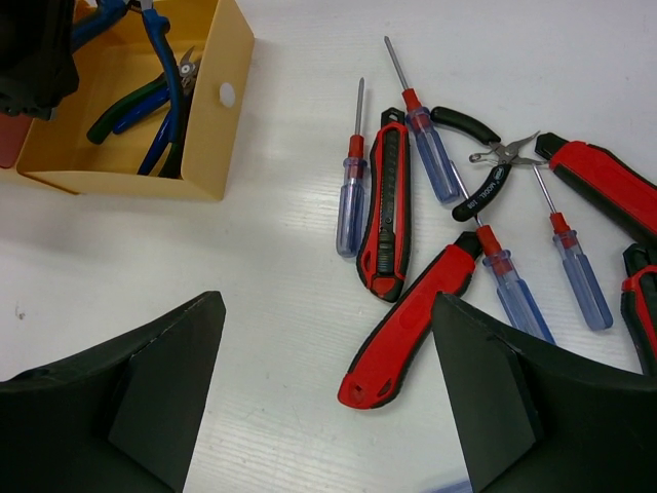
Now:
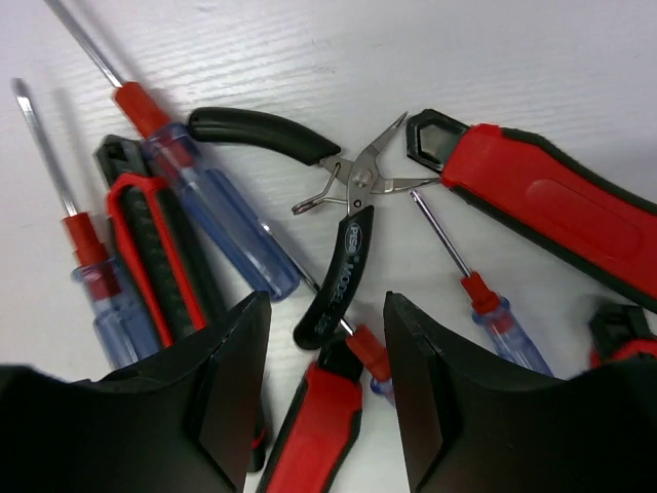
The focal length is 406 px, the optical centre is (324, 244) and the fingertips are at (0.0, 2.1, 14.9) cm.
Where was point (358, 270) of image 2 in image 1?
[496, 189]
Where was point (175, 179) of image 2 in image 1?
[416, 131]
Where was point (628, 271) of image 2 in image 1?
[648, 219]
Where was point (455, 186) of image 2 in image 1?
[557, 164]
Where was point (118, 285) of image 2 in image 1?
[362, 174]
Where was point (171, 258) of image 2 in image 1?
[400, 166]
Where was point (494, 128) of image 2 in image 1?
[583, 143]
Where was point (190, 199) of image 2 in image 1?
[420, 142]
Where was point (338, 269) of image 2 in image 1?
[487, 184]
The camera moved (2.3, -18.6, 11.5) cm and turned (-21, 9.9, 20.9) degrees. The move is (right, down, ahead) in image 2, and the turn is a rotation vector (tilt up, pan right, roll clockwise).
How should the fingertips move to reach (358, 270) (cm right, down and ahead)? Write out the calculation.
Same point in image 1: (496, 189)
Lens distortion: small
Without the rotation = (496, 189) rotated by (21, -9.9, -20.9) degrees = (376, -22)
Parallax in y = -22 - 270 = -292 px
Pixels from centre = -22 - 244 = -266 px
Depth = (focal length × move down - pixels from centre × move ahead) / parallax = (406 × (-18.6) - (-266) × 11.5) / (-292) = (-7551.6 - (-3059)) / (-292) = -4492.6 / (-292) = 15.4 cm
Right of the camera = (x - centre x) × depth / focal length = (358 - 324) × 15.4 / 406 = 1.3 cm
Down from the camera = (y - centre y) × depth / focal length = (270 - 244) × 15.4 / 406 = 1.0 cm
From the fingertips = (right, down, depth) - fingertips = (1.3, 1.0, 15.4) - (0.0, 2.1, 14.9) = (1.3, -1.1, 0.5) cm
Between the fingers? maybe
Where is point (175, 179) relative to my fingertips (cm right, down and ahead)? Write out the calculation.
Same point in image 1: (416, 131)
Lens distortion: small
Without the rotation = (416, 131) rotated by (21, -9.9, -20.9) degrees = (271, -69)
Parallax in y = -69 - 179 = -248 px
Pixels from centre = -69 - 244 = -313 px
Depth = (focal length × move down - pixels from centre × move ahead) / parallax = (406 × (-18.6) - (-313) × 11.5) / (-248) = (-7551.6 - (-3599.5)) / (-248) = -3952.1 / (-248) = 15.9 cm
Right of the camera = (x - centre x) × depth / focal length = (175 - 324) × 15.9 / 406 = -5.8 cm
Down from the camera = (y - centre y) × depth / focal length = (179 - 244) × 15.9 / 406 = -2.5 cm
From the fingertips = (right, down, depth) - fingertips = (-5.8, -2.5, 15.9) - (0.0, 2.1, 14.9) = (-5.8, -4.6, 1.0) cm
Between the fingers? no
